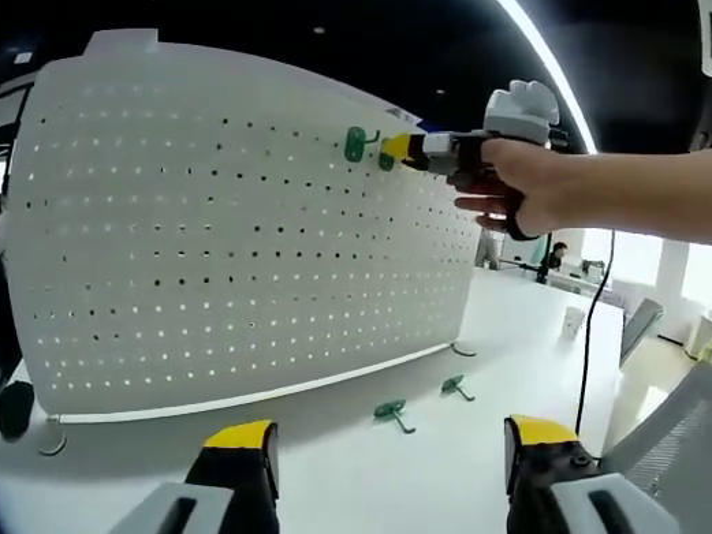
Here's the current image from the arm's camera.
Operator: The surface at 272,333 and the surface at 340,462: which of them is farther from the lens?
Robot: surface at 272,333
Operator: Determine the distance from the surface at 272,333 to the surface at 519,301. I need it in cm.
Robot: 108
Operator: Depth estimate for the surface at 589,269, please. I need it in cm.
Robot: 296
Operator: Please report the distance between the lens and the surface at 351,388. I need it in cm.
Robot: 37
